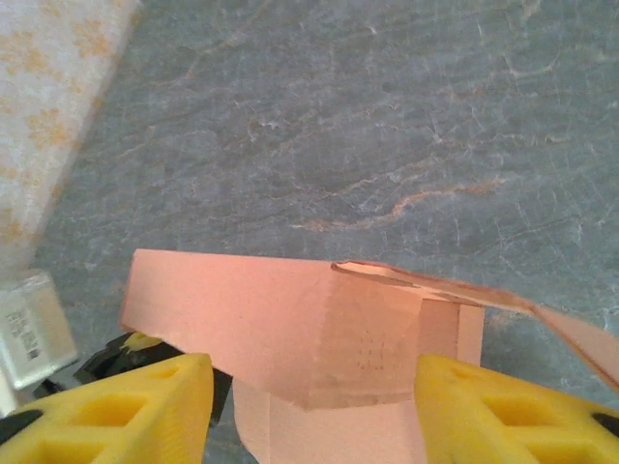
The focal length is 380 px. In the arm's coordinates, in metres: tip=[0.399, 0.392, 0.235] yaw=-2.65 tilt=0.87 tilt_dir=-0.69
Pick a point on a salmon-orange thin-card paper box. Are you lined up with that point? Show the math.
Salmon-orange thin-card paper box: pixel (319, 340)
Going straight down, the gripper lands at: (324, 370)
Gap right in the image ~ 0.000 m
Gap up in the image ~ 0.008 m
Image right, in the arm's axes = (cos(yaw), sin(yaw)) = (cos(-2.65), sin(-2.65)) = (-0.882, -0.472)
Image up, in the arm's axes = (-sin(yaw), cos(yaw)) = (0.472, -0.882)
Move = gap right * image right + gap up * image up = 0.000 * (-0.882, -0.472) + 0.008 * (0.472, -0.882) = (0.004, -0.007) m
Goal = tip + move = (0.399, 0.392) + (0.004, -0.007) = (0.403, 0.385) m
Length of the move = sqrt(0.004**2 + (-0.007)**2) = 0.008 m
Lined up (within 0.02 m)? 0.008 < 0.02, so yes
